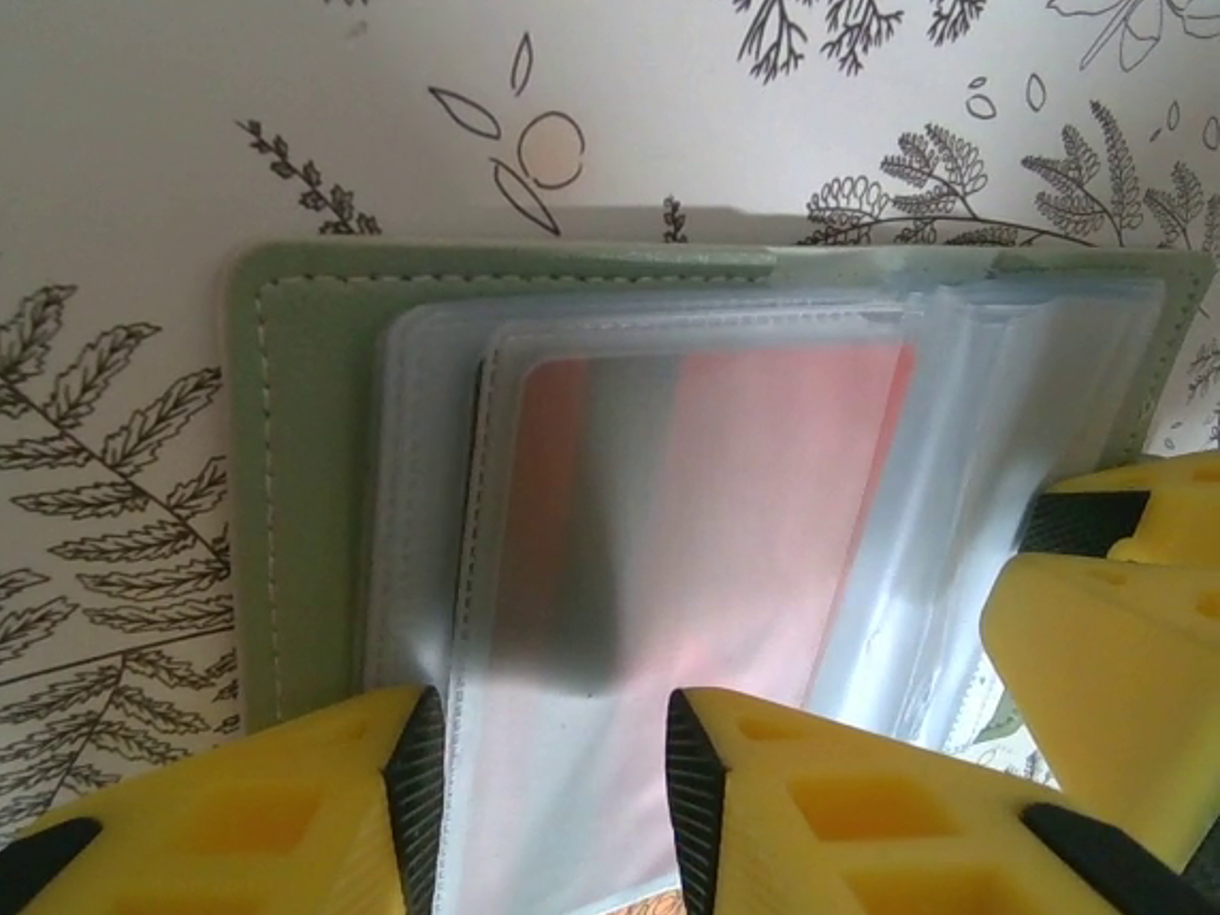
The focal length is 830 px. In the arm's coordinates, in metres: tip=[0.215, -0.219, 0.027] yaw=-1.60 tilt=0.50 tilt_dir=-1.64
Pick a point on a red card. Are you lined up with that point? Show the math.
Red card: pixel (773, 483)
Spot straight below the gripper: (520, 669)
Gap right in the picture ≈ 0.037 m
Gap up in the picture ≈ 0.016 m
Picture right, in the arm's axes = (cos(yaw), sin(yaw)) = (cos(-1.60), sin(-1.60)) = (-0.029, -1.000)
Picture up, in the arm's axes = (-sin(yaw), cos(yaw)) = (1.000, -0.029)
Move = gap right × picture right + gap up × picture up = 0.037 × (-0.029, -1.000) + 0.016 × (1.000, -0.029) = (0.015, -0.037) m
Goal = tip + move = (0.215, -0.219) + (0.015, -0.037) = (0.230, -0.256) m
Length of the move = √(0.015² + (-0.037)²) = 0.040 m
Lined up (within 0.02 m)? 0.040 ≥ 0.02, so no
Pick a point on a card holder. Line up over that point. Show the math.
Card holder: pixel (293, 483)
Spot straight below the gripper: (520, 669)
Gap right in the picture ≈ -0.022 m
Gap up in the picture ≈ 0.031 m
Picture right, in the arm's axes = (cos(yaw), sin(yaw)) = (cos(-1.60), sin(-1.60)) = (-0.029, -1.000)
Picture up, in the arm's axes = (-sin(yaw), cos(yaw)) = (1.000, -0.029)
Move = gap right × picture right + gap up × picture up = -0.022 × (-0.029, -1.000) + 0.031 × (1.000, -0.029) = (0.032, 0.021) m
Goal = tip + move = (0.215, -0.219) + (0.032, 0.021) = (0.247, -0.198) m
Length of the move = √(0.032² + 0.021²) = 0.038 m
Lined up before the move (within 0.02 m)? 0.038 ≥ 0.02, so no
